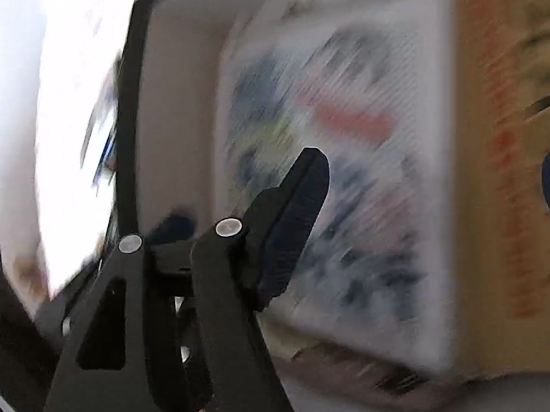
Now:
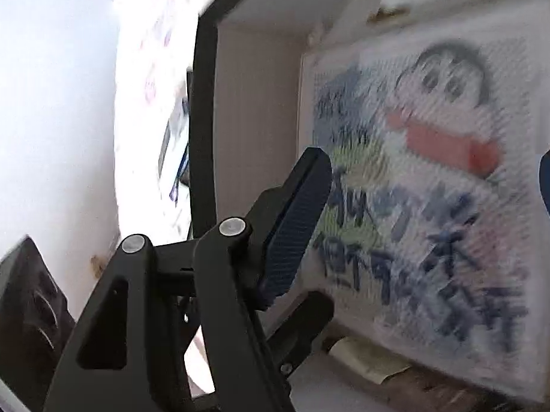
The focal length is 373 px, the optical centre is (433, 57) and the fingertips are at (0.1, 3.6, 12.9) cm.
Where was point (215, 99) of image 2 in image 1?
[142, 85]
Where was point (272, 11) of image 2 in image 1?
out of view
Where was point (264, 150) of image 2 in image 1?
[183, 134]
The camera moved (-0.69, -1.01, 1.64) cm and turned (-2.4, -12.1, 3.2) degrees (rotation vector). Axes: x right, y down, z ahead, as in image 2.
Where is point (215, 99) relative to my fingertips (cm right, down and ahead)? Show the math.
Same point in image 1: (142, 85)
Lens distortion: too large to triangulate
Depth by eye ≈ 22.3 cm
Right of the camera ≈ -14.9 cm
Down from the camera ≈ 2.9 cm
From the fingertips = (right, down, depth) − fingertips = (-14.9, 2.9, 22.3) − (0.1, 3.6, 12.9) = (-15.0, -0.7, 9.4) cm
Between the fingers? no
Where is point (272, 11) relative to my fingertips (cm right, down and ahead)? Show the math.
Same point in image 1: out of view, so can't triangulate
Depth by eye ≈ 22.7 cm
Right of the camera ≈ -10.6 cm
Down from the camera ≈ -3.0 cm
From the fingertips = (right, down, depth) − fingertips = (-10.6, -3.0, 22.7) − (0.1, 3.6, 12.9) = (-10.7, -6.6, 9.8) cm
Between the fingers? no
